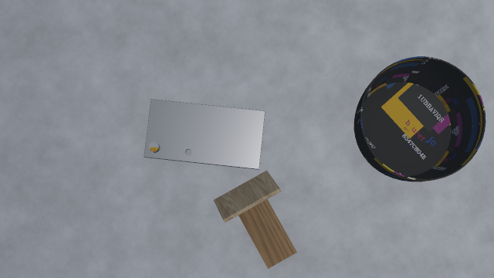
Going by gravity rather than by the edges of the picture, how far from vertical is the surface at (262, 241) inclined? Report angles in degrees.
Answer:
90 deg
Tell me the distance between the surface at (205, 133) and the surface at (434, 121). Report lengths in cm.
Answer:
36.8 cm
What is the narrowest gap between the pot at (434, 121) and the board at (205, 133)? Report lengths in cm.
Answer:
14.2 cm
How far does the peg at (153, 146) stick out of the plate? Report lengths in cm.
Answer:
1.7 cm
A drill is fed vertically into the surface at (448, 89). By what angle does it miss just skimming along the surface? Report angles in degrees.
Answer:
7 deg
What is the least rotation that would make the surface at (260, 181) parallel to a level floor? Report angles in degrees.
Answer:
60 deg
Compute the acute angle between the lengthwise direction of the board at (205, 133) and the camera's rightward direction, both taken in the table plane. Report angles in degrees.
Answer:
6 deg
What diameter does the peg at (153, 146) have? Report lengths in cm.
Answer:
1.6 cm
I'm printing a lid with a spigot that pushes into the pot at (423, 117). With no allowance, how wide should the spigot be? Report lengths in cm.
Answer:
17.5 cm
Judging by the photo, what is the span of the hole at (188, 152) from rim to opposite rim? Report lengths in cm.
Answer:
1.0 cm
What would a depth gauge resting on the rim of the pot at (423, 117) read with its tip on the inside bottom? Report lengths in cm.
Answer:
12.5 cm
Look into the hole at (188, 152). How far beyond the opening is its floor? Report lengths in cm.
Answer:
0.7 cm
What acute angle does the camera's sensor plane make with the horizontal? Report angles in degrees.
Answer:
6 deg
